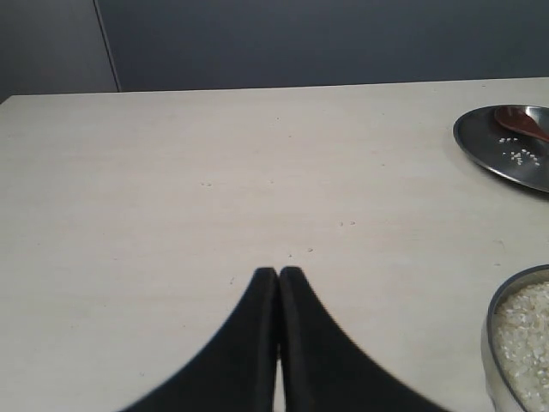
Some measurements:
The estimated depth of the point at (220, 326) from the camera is 310 millimeters.
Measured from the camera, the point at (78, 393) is 273 millimeters away.
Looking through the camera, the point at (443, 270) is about 347 millimeters away.
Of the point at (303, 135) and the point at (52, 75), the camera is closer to the point at (303, 135).
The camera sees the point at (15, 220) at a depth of 420 millimeters.
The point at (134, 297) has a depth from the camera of 335 millimeters.
